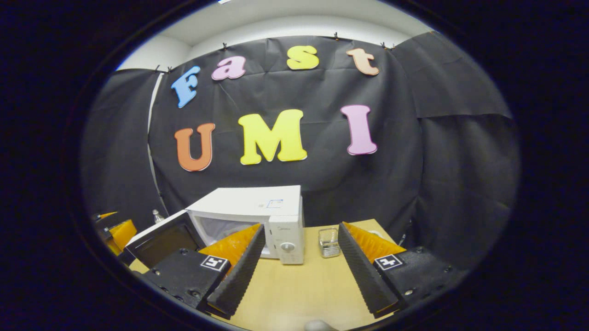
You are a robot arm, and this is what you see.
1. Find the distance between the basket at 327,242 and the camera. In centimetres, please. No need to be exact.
52
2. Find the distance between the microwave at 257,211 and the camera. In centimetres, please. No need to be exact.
43
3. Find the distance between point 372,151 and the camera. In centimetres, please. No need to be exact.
74
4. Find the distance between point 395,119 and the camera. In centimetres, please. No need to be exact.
69
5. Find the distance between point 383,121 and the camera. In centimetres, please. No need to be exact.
70
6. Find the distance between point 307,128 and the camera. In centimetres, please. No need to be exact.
75
